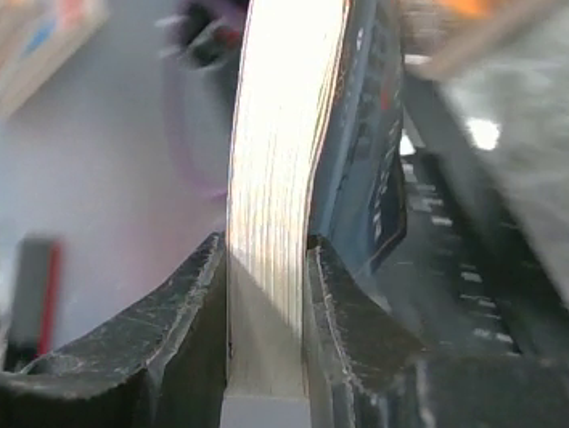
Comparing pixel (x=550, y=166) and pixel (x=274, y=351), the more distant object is pixel (x=550, y=166).
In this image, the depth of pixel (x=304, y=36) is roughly 0.131 meters.
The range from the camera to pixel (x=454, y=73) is 0.398 meters.
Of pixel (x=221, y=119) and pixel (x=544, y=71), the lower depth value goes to pixel (x=544, y=71).
